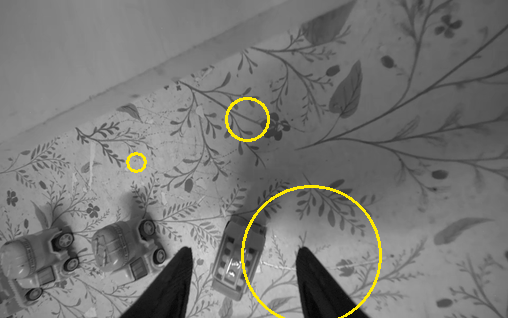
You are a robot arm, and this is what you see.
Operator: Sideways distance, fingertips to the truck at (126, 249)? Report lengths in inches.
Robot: 3.3 left
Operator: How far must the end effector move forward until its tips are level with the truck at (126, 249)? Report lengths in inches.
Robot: 1.0
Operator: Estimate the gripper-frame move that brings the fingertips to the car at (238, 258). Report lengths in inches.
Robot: 0.1 left, 0.4 down and 0.2 forward
